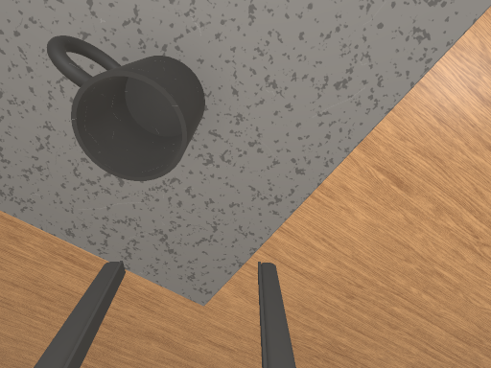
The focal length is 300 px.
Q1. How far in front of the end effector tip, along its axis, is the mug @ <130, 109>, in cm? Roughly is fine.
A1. 18

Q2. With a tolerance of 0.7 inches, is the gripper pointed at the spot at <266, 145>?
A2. No.

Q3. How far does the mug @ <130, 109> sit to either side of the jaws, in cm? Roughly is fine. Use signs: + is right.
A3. -8

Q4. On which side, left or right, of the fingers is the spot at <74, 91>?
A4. left

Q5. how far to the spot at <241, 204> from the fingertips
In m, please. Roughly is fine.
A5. 0.21

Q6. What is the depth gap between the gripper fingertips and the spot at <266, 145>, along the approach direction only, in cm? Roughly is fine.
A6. 18

